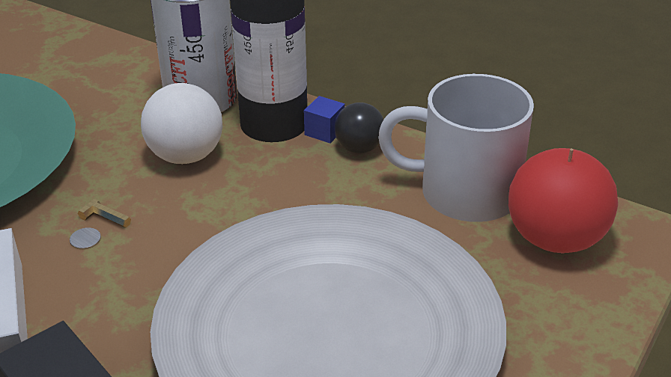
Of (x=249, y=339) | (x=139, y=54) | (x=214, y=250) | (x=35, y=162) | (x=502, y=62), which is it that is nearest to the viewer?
(x=249, y=339)

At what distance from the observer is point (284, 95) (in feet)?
2.646

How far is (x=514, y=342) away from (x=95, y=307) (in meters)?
0.291

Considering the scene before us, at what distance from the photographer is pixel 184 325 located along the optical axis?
2.120 feet

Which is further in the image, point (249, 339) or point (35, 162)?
point (35, 162)

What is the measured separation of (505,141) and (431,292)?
0.124 metres

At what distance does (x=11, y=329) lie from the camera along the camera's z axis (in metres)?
0.612

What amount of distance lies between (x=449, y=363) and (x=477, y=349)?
0.81 inches

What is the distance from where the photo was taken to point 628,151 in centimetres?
207.0

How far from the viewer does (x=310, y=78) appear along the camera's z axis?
2.311 m

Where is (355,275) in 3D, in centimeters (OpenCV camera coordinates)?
(1.4, 6.3, 69.7)

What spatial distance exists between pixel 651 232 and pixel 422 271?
0.187 metres

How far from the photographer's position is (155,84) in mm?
908

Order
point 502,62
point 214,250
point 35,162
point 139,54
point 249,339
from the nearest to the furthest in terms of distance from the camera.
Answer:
1. point 249,339
2. point 214,250
3. point 35,162
4. point 139,54
5. point 502,62

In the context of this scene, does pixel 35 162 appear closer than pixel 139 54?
Yes

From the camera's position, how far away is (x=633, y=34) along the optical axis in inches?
97.11

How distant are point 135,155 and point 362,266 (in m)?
0.238

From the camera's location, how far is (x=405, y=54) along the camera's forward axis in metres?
2.395

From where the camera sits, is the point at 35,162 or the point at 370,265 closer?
the point at 370,265

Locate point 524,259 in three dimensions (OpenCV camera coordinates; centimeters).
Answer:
(14.0, 5.3, 71.4)

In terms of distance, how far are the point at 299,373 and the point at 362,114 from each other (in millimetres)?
251

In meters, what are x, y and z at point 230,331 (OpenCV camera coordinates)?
(-0.071, 0.097, 0.654)

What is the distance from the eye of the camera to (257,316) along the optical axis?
0.666m
